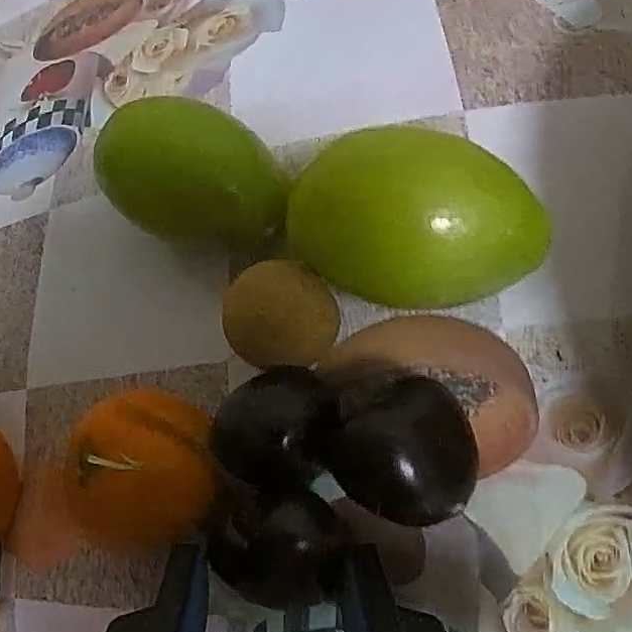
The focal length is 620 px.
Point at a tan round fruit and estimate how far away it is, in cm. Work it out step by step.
Pixel: (279, 314)
Edges: (221, 315), (338, 310)
Apparent size = sqrt((338 - 221)^2 + (315 - 310)^2) = 117 px
Actual size ≈ 2.5 cm
Distance from the camera = focal length * actual size / apparent size = 620 * 2.5 / 117 = 13.2 cm
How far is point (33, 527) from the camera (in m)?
0.163
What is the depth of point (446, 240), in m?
0.109
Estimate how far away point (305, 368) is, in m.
0.129
